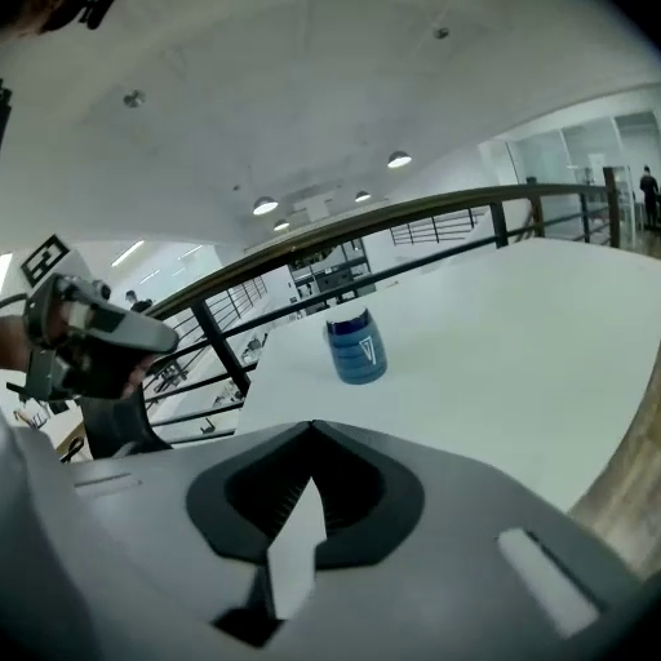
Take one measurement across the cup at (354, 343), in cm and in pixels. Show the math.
Real size ≈ 6.6 cm
Endpoints: (331, 351), (380, 336)
Size in pixels = sqrt((380 - 331)^2 + (351 - 336)^2) = 51 px
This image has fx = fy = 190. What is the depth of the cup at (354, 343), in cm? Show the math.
Distance from the camera = focal length * real size / size in pixels = 190 * 6.6 / 51 = 24.6 cm
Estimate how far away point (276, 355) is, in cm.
43.5
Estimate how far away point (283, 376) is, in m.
0.350
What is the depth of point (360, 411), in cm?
22.0
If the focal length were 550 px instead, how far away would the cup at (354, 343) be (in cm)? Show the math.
Distance from the camera = focal length * real size / size in pixels = 550 * 6.6 / 51 = 71.2 cm
